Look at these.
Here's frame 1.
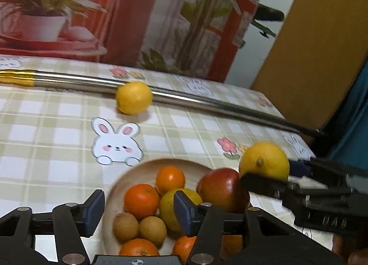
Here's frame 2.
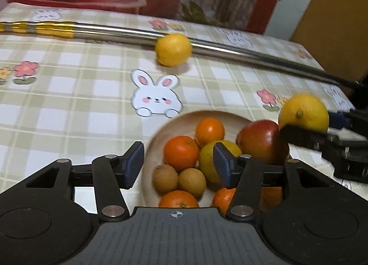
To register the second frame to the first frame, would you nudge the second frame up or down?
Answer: down
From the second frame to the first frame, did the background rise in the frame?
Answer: no
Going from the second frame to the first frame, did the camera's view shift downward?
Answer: no
